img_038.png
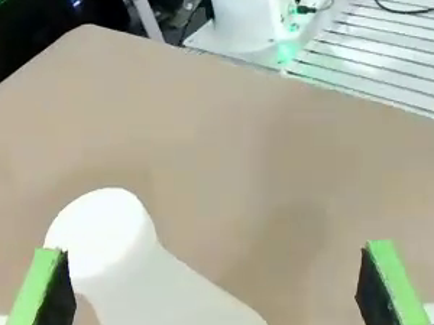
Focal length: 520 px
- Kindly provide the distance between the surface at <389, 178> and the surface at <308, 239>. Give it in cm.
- That's roughly 8.5 cm.
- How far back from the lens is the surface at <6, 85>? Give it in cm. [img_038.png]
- That's 77.0 cm.
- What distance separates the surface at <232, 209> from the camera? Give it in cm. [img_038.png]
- It's about 44.9 cm away.
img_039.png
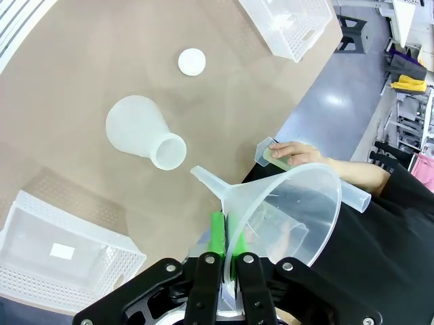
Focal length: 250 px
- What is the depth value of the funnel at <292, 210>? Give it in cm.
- Looks like 18.1 cm.
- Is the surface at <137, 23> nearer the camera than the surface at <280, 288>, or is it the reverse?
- The surface at <280, 288>, I think.
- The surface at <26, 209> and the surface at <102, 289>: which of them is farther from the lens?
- the surface at <102, 289>
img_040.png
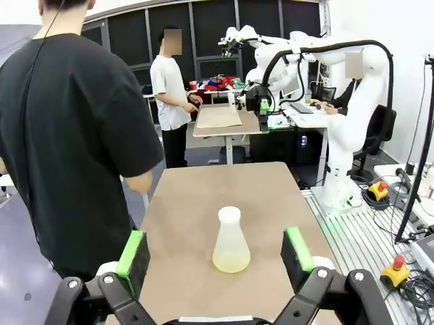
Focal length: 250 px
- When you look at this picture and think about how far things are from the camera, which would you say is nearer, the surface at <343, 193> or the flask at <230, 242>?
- That would be the flask at <230, 242>.
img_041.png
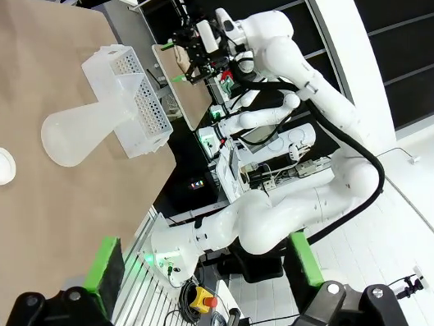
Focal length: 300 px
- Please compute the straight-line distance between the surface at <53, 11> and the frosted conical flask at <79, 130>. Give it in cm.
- It's about 37.8 cm.
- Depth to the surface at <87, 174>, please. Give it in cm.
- 54.3 cm.
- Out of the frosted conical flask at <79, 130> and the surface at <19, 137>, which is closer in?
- The surface at <19, 137>, by the look of it.
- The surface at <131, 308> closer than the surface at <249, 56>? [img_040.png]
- yes
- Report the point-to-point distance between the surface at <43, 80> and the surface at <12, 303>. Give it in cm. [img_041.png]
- Somewhere around 41.1 cm.
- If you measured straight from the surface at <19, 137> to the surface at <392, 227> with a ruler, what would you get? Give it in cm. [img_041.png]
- Best guess: 369.4 cm.
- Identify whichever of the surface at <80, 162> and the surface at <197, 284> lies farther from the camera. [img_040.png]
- The more distant is the surface at <197, 284>.
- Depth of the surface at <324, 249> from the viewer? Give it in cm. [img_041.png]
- Estimated at 332.6 cm.
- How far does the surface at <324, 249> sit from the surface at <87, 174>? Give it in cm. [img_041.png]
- Around 335.0 cm.
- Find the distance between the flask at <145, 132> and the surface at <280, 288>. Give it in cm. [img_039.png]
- 27.1 cm or so.
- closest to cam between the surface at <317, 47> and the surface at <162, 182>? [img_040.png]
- The surface at <317, 47> is closer.
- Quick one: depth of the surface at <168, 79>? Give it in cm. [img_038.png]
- 62.5 cm.
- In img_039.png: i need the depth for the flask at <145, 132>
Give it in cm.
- Its depth is about 31.6 cm.
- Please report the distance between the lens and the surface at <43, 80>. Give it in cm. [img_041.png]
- The surface at <43, 80> sits about 49.7 cm away.
